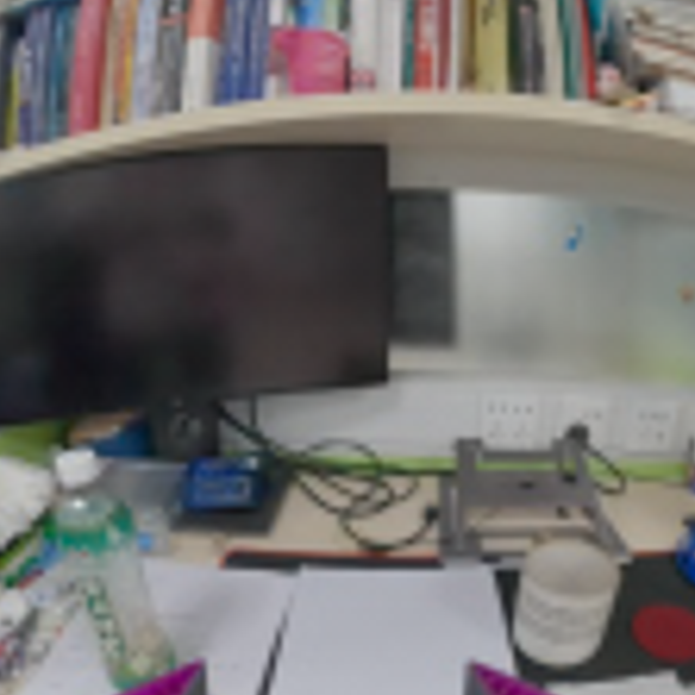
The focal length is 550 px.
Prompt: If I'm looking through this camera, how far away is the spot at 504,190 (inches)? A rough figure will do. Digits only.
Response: 28

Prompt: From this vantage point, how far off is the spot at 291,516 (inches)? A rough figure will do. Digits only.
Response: 27

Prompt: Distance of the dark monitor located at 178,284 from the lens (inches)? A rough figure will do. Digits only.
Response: 25

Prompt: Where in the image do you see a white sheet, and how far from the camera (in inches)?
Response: 366,685, 15 inches

